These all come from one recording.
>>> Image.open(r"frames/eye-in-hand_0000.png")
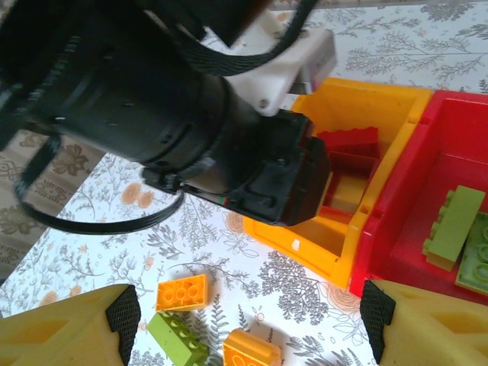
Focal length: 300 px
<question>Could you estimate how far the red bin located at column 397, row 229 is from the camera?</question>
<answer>approx. 10.2 in</answer>
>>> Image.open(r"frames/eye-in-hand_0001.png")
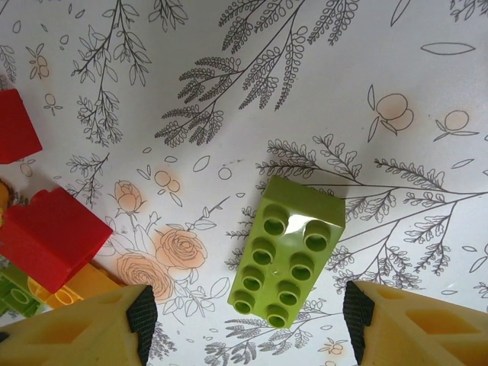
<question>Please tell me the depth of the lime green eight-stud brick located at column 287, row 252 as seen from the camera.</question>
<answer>approx. 4.4 in</answer>
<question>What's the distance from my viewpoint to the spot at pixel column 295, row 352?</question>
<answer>approx. 6.8 in</answer>
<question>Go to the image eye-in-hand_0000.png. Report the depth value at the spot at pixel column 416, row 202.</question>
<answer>approx. 11.1 in</answer>
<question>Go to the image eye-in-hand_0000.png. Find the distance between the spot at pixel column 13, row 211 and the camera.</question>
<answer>approx. 21.6 in</answer>
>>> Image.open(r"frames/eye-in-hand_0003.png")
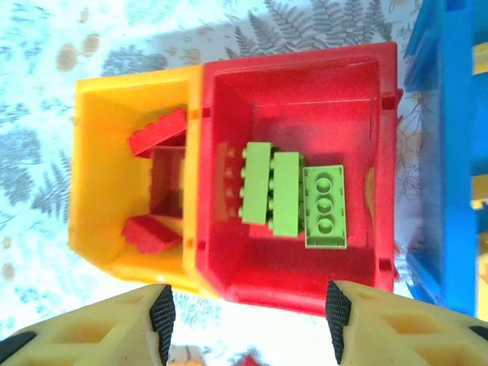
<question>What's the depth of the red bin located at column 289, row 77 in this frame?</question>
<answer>approx. 7.8 in</answer>
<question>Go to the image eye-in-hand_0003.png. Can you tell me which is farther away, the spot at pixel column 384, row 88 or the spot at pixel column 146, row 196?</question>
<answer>the spot at pixel column 146, row 196</answer>
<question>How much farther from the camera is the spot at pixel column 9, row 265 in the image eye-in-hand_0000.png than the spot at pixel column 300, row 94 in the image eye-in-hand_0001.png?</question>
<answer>18.3 in</answer>
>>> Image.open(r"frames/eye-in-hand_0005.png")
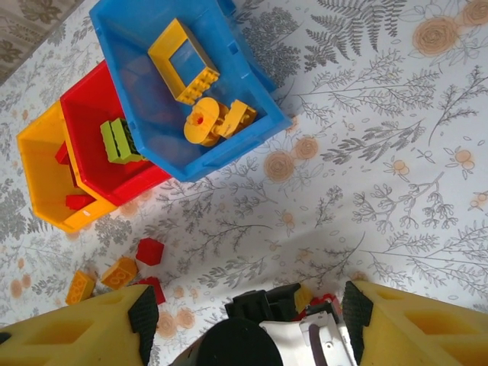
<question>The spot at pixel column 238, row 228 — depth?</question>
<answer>approx. 15.6 in</answer>
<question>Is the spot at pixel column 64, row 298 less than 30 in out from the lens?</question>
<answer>yes</answer>
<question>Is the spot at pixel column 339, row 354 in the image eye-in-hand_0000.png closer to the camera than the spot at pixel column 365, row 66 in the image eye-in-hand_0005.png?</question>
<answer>yes</answer>
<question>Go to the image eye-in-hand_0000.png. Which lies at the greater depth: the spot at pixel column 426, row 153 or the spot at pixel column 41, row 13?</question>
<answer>the spot at pixel column 426, row 153</answer>
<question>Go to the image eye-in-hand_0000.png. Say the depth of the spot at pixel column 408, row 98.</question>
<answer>approx. 10.2 in</answer>
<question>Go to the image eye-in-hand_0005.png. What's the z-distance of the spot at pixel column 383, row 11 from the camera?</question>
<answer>approx. 13.0 in</answer>
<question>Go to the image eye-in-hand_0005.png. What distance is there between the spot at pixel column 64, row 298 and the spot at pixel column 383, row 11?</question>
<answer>approx. 26.3 in</answer>
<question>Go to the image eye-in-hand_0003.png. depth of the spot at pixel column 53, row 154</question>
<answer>approx. 14.2 in</answer>
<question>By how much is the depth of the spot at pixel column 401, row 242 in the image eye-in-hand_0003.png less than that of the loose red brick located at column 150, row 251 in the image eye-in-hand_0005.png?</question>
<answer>8.3 in</answer>
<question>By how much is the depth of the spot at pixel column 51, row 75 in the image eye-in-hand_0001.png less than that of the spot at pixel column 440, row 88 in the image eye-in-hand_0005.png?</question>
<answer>6.8 in</answer>
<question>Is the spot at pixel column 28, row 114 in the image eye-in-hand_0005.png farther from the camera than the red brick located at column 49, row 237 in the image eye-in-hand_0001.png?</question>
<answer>yes</answer>
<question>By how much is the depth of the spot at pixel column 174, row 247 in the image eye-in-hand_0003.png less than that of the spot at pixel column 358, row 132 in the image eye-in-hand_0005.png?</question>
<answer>2.0 in</answer>
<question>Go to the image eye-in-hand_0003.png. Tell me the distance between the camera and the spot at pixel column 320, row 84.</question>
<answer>approx. 8.1 in</answer>
